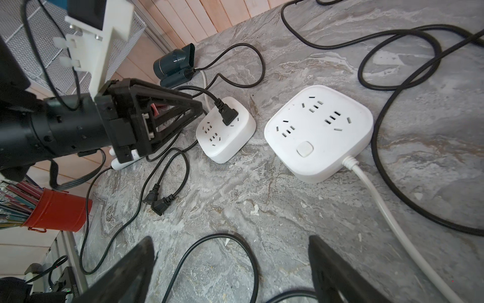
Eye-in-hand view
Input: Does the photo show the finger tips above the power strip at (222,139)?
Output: no
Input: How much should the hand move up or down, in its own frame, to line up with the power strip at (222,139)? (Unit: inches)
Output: down by 0.8 in
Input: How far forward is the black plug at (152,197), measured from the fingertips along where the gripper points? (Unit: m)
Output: 0.198 m
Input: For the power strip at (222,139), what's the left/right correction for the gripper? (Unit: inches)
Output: left by 0.7 in
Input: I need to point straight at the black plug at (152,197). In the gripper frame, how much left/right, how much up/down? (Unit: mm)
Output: left by 161 mm / down by 142 mm
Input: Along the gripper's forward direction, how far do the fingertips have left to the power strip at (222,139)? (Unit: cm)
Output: 18.9 cm
